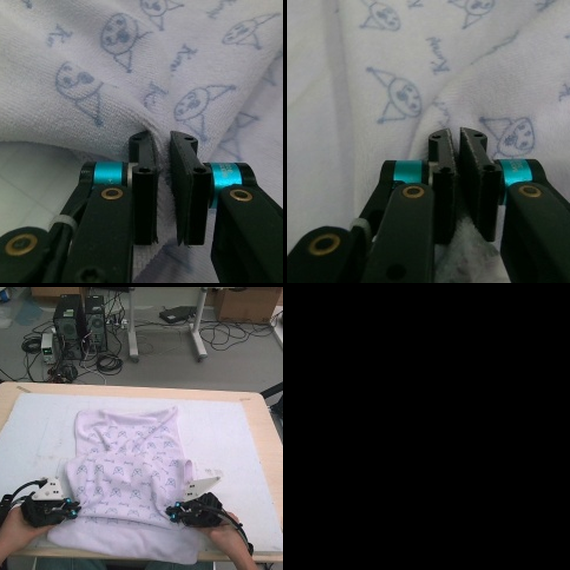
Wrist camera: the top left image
Along the viewing direction, how far away is the towel @ (63, 71)?
1: 99 millimeters 2: 166 millimeters
Answer: 1
Is the gap between the camera and the spot at pixel (5, 140) smaller than 50 millimeters?
1: Yes 2: No
Answer: 2
what's the real distance the towel @ (63, 71) to the spot at pixel (30, 61)
Give it in millimeters.
Answer: 13 millimeters
Please report the distance between the lens and the spot at pixel (61, 70).
1: 99 millimeters 2: 189 millimeters 3: 52 millimeters
Answer: 1
So how far is the spot at pixel (203, 172) from the spot at pixel (223, 108)?
1: 48 millimeters 2: 220 millimeters 3: 473 millimeters 4: 103 millimeters
Answer: 1
What's the z-distance of the spot at pixel (203, 172) from the camera?
1: 77 millimeters 2: 166 millimeters
Answer: 1
